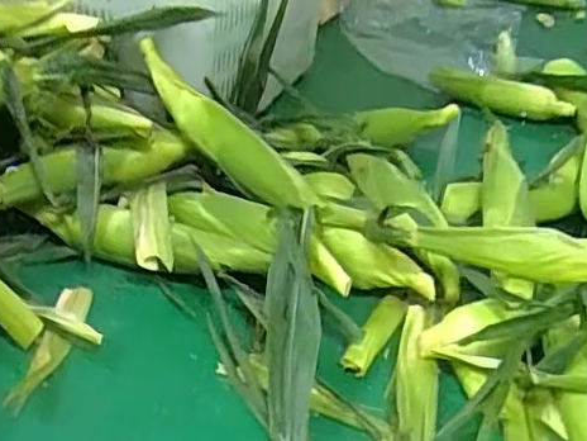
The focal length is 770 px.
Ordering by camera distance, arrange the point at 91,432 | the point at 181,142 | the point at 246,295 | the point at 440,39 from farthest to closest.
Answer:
the point at 440,39 → the point at 181,142 → the point at 246,295 → the point at 91,432

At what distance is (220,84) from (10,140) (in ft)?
0.91

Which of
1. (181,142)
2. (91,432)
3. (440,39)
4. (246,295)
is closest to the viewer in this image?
(91,432)

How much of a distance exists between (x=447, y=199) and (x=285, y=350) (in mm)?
299

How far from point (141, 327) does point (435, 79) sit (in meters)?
0.67

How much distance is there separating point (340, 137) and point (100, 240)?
1.010ft

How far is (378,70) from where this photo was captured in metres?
1.26

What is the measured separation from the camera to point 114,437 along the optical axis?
0.68 metres

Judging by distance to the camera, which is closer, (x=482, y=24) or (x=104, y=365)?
(x=104, y=365)

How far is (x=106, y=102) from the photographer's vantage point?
2.693ft

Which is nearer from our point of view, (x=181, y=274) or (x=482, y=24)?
(x=181, y=274)

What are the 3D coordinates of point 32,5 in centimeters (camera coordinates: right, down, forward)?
(-29.3, -24.0, 86.2)

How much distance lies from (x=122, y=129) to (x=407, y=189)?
12.56 inches

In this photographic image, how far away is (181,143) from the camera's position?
84.4cm

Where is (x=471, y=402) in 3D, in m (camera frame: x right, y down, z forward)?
(0.156, 0.159, 0.678)

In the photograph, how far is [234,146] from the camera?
2.689 feet

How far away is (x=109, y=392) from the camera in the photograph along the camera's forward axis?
2.356 feet

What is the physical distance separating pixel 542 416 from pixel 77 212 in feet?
1.64

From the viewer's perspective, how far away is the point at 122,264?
0.81 meters

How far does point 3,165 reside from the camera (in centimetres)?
80.7

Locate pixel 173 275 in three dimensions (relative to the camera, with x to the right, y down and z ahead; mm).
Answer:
(-124, 57, 801)

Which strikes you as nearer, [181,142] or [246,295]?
[246,295]

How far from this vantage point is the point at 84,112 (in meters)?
0.82
